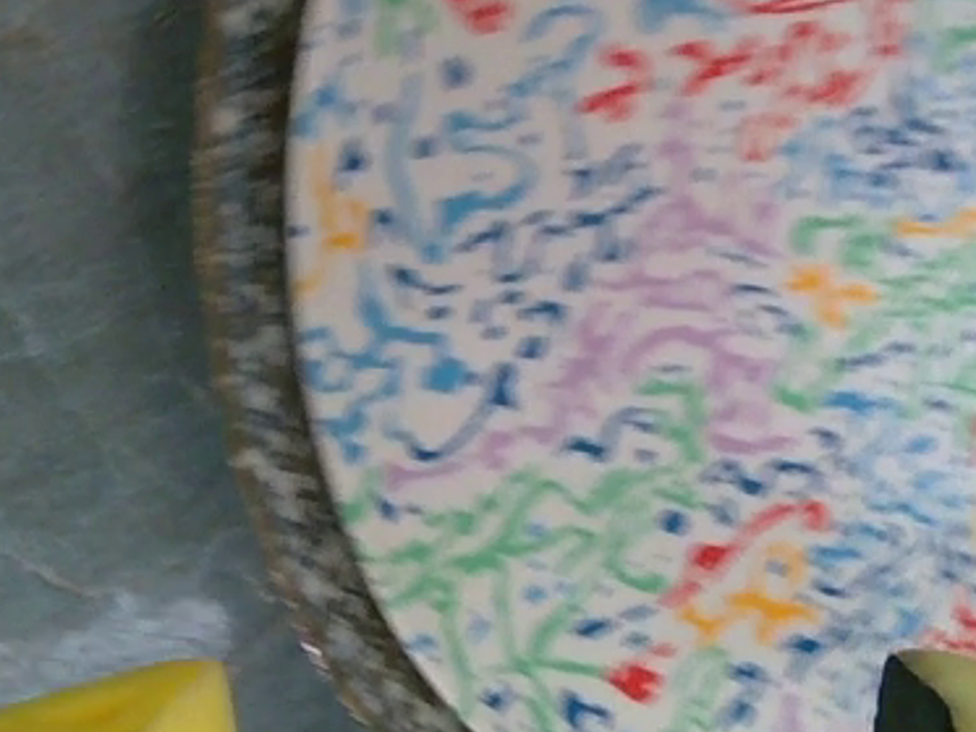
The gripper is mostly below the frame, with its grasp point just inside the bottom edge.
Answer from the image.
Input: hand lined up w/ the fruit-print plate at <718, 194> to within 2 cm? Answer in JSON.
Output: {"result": false}
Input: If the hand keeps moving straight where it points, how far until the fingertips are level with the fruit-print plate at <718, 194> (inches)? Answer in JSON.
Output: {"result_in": 4.2}
